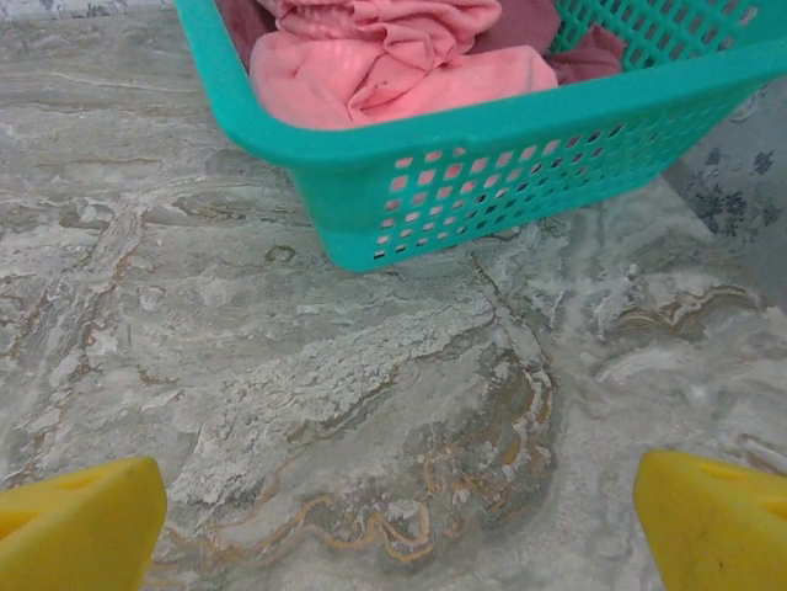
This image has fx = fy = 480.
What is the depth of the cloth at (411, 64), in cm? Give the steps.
Real size ≈ 15.8 cm
Edges: (250, 64), (546, 64)
Size in the image = 546 - 250 = 296 px
Distance = focal length × real size / size in the image = 480 × 15.8 / 296 = 25.6 cm
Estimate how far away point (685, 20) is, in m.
0.247
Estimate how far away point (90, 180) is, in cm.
26.0
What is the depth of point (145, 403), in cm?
19.1
